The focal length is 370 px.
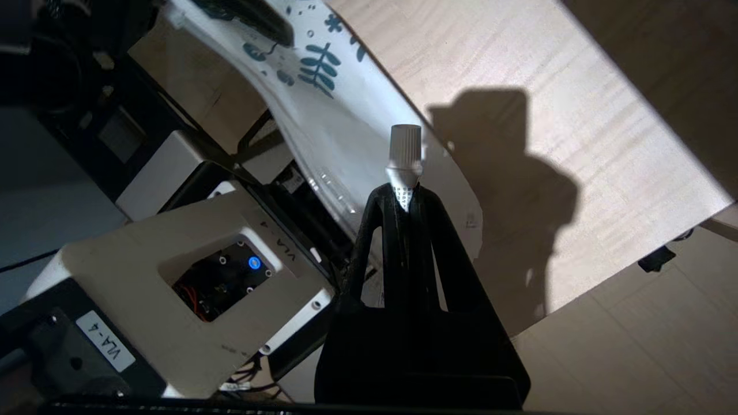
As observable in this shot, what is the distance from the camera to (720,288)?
925mm

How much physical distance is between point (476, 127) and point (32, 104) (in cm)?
50.1

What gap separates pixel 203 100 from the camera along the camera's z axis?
1190mm

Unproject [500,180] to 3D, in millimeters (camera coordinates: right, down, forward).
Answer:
(98, -21, 282)

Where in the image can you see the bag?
(345,116)

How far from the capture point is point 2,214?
32.35 inches

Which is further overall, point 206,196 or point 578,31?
point 206,196

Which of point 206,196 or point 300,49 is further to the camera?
point 206,196

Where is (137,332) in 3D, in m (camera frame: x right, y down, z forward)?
(-0.148, 0.078, 0.232)

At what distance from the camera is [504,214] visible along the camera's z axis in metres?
0.287

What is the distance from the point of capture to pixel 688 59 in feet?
0.776

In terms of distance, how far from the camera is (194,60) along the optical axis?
3.833ft

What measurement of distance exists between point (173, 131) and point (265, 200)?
13.5 cm

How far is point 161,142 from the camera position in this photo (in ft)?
1.491

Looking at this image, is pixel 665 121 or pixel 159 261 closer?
pixel 665 121

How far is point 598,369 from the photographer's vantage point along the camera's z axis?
106.0cm

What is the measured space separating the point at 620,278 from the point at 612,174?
35.69 inches

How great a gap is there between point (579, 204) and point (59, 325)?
34.7 centimetres
